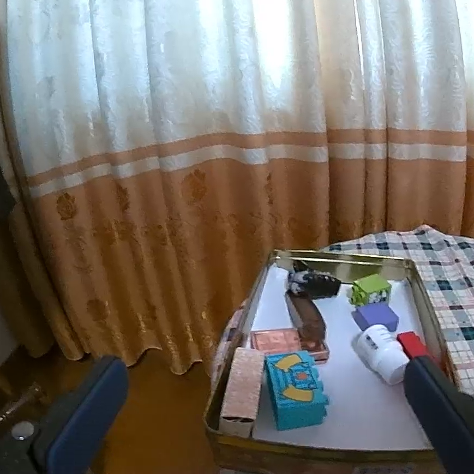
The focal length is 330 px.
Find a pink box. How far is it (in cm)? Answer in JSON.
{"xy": [243, 389], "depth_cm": 23.9}
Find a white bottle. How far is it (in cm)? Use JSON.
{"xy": [381, 351], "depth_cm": 28.9}
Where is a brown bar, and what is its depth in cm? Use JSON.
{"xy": [310, 318], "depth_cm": 32.7}
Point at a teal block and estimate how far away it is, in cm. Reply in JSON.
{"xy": [295, 389], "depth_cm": 25.2}
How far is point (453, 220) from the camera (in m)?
0.670
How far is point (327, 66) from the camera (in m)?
0.608
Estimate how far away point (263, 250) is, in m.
0.781
